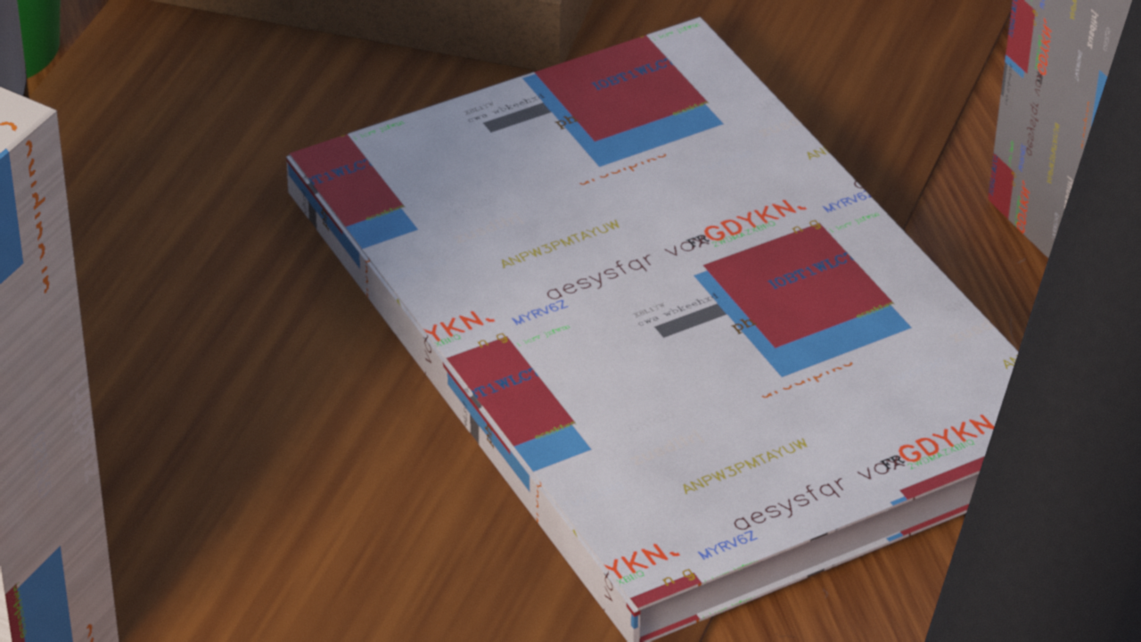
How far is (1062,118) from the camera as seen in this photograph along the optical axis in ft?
3.411

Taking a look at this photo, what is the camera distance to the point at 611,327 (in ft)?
3.353

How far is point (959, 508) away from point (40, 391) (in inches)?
11.20

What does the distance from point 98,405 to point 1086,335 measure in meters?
0.469

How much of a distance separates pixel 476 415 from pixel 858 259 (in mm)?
135

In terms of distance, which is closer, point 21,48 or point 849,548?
point 21,48

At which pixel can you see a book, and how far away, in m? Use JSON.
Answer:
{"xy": [668, 322], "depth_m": 1.024}

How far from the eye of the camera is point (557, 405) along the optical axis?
996mm

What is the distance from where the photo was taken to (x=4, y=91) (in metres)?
0.818

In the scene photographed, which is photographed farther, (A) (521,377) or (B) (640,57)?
(B) (640,57)

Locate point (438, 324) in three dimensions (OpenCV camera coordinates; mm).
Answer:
(-40, 1, 1022)

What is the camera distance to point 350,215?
41.71 inches

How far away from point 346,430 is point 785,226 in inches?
6.17

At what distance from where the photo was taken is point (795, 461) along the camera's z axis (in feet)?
3.215

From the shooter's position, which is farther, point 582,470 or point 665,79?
point 665,79

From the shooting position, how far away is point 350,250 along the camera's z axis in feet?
3.460

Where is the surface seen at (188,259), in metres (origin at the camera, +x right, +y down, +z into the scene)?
(-0.121, -0.019, 1.067)

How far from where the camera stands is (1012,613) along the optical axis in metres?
0.648
